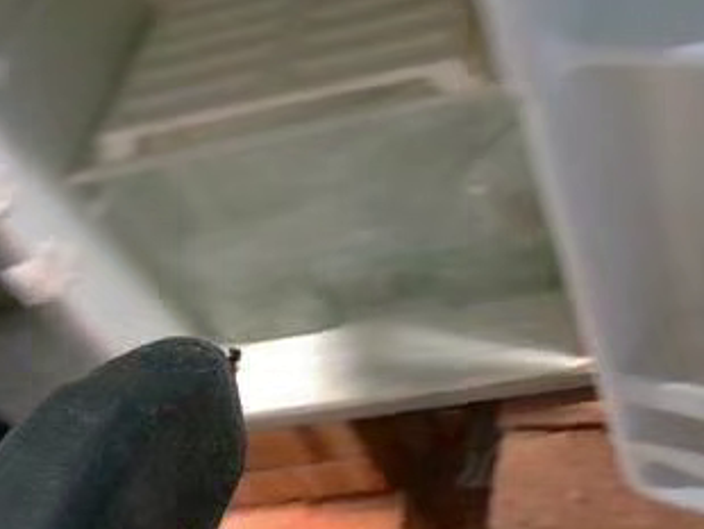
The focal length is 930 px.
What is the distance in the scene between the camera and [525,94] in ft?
1.31

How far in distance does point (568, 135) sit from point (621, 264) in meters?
0.10

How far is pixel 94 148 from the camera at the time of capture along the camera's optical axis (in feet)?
2.56

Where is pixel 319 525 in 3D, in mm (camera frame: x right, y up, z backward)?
(-34, -273, -963)

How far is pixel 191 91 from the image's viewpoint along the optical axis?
772 millimetres

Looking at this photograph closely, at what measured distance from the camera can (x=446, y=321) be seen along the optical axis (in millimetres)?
846

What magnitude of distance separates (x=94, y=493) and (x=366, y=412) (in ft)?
2.54

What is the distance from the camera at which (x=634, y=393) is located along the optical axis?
0.53 m

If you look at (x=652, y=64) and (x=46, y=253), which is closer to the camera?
(x=652, y=64)

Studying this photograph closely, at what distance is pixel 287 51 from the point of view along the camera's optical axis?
75.7cm

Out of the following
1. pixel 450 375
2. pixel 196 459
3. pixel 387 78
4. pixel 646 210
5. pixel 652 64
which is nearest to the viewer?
pixel 196 459

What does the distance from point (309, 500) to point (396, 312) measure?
0.25 meters

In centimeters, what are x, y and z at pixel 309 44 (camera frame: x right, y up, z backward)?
(-3.1, 17.2, -75.3)

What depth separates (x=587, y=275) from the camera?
1.556ft

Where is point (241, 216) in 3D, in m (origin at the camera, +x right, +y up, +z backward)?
(-0.090, 0.039, -0.802)

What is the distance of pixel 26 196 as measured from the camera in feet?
2.41

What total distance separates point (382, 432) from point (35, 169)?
1.345 ft

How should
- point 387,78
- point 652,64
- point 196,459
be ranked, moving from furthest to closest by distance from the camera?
point 387,78, point 652,64, point 196,459

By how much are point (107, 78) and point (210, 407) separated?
0.80m

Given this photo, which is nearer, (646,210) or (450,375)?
(646,210)

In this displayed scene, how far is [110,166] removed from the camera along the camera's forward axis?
0.77m

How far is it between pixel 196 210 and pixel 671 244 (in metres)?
0.42

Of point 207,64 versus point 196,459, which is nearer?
point 196,459
